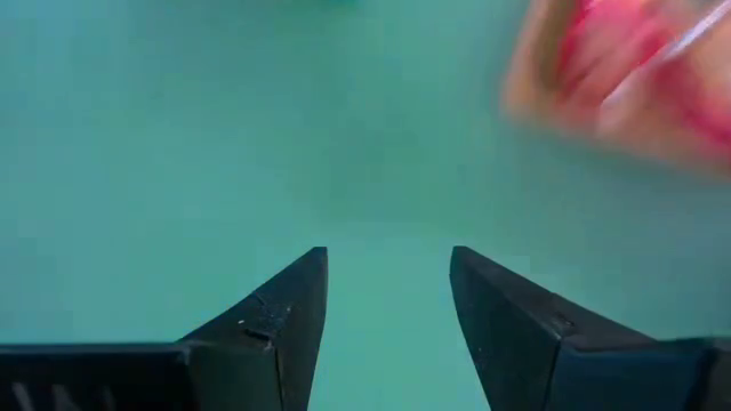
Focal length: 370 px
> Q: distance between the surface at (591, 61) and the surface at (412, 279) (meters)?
0.168 meters.
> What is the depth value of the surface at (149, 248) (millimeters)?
269 millimeters.
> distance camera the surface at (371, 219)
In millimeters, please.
245 millimeters.
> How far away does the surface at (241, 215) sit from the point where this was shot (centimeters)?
25.7 centimeters.
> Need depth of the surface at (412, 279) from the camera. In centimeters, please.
24.6 centimeters.
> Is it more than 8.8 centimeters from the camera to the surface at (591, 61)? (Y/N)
Y.
